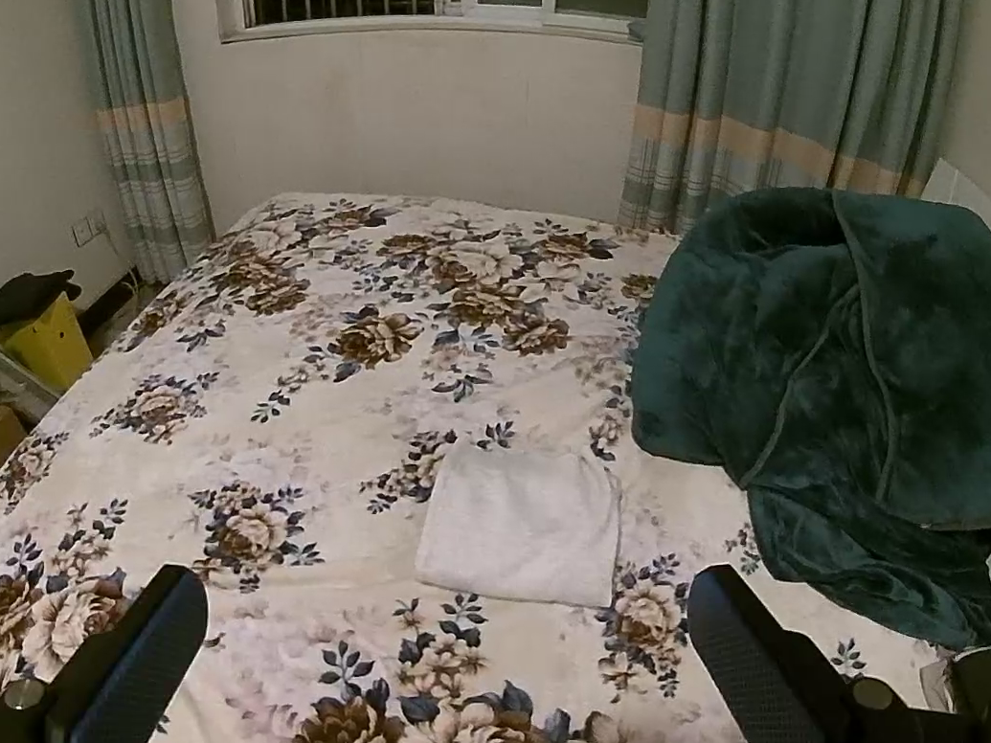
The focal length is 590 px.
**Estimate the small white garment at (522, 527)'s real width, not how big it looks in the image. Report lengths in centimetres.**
27.4

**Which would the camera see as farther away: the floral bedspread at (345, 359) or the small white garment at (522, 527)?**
floral bedspread

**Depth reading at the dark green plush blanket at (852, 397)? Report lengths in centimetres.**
79.2

